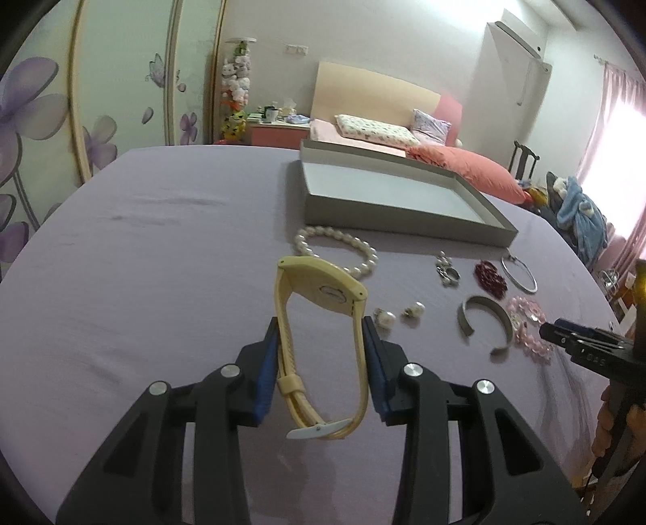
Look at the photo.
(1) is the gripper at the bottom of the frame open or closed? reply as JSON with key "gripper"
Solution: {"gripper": "open"}
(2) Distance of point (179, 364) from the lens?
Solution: Approx. 12.7 cm
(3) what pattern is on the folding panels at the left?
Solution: purple flowers and butterflies
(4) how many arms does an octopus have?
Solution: An octopus has eight arms.
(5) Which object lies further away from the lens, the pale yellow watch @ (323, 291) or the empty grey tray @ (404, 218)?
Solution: The empty grey tray
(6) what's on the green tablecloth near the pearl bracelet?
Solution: the cloth is pale lavender, not green; jewelry is on it
